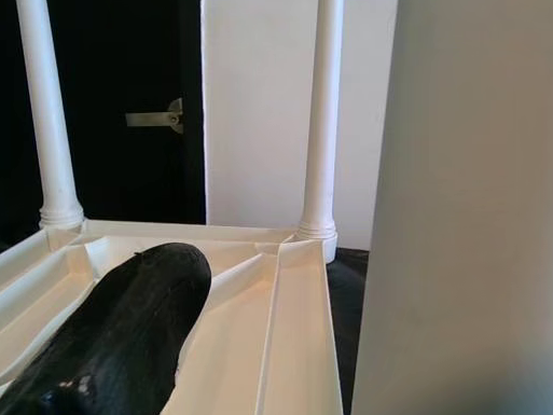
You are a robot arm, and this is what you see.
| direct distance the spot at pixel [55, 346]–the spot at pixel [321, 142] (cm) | 49 |
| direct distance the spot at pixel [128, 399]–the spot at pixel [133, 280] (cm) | 2 |
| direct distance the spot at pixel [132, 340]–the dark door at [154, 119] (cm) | 77 |
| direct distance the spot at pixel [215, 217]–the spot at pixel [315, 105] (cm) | 26 |
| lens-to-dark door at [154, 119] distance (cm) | 79 |
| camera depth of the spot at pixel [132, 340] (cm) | 7 |
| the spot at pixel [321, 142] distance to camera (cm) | 53 |
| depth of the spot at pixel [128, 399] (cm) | 6 |
